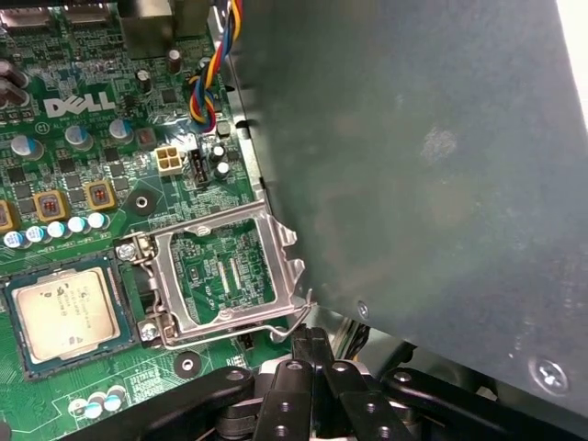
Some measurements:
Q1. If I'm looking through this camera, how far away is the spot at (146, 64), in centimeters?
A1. It's 16.4 centimeters away.

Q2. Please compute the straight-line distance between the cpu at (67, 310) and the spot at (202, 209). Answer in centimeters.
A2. Roughly 6.8 centimeters in a straight line.

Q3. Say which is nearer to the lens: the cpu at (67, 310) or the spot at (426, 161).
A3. The spot at (426, 161) is nearer.

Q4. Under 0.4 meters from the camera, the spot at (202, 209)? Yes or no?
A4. yes

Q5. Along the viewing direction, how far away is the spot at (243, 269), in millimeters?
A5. Estimated at 173 millimeters.

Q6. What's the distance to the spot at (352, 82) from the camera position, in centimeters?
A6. 9.0 centimeters.

